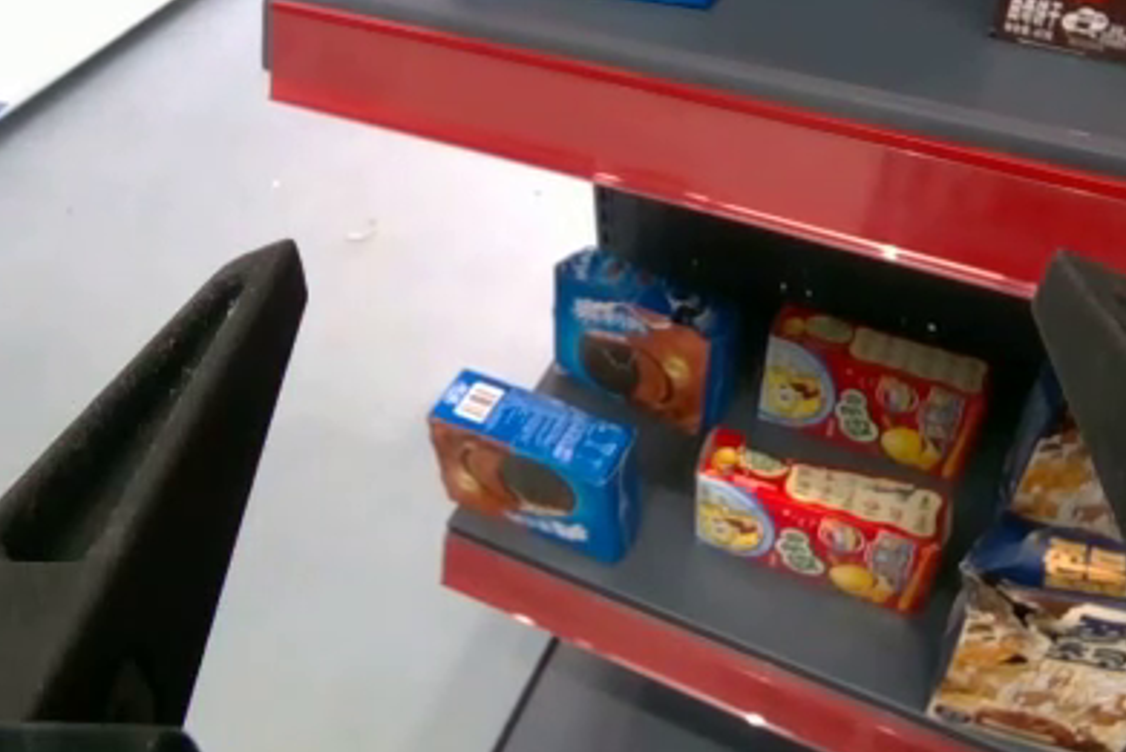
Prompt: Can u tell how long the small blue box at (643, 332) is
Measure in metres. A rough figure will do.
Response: My estimate is 0.14 meters.

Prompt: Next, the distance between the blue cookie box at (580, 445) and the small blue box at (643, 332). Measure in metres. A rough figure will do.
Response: The distance is about 0.11 meters.

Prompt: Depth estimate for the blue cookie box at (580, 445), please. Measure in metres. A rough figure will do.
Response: About 0.58 meters from the camera.

